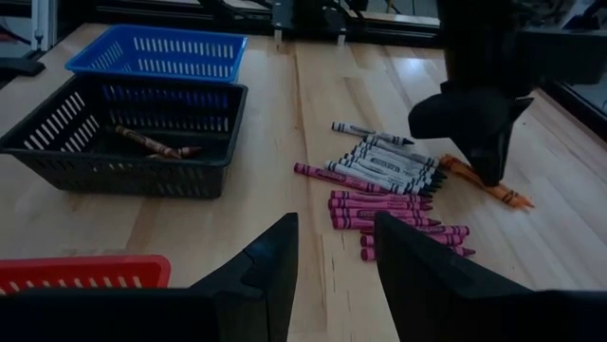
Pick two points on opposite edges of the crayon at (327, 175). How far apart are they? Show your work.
True size ≈ 8.8 cm
Edges: (294, 166), (387, 192)
Size in pixels = √((387 - 294)² + (192 - 166)²) = 97 px
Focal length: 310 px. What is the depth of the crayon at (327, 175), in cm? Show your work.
Depth = focal length · true size / size in pixels = 310 · 8.8 / 97 = 28.1 cm
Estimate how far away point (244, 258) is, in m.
0.071
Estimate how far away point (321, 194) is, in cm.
27.2
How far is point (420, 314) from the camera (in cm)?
7.1
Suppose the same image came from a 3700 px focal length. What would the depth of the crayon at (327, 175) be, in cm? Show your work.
Depth = focal length · true size / size in pixels = 3700 · 8.8 / 97 = 335.7 cm
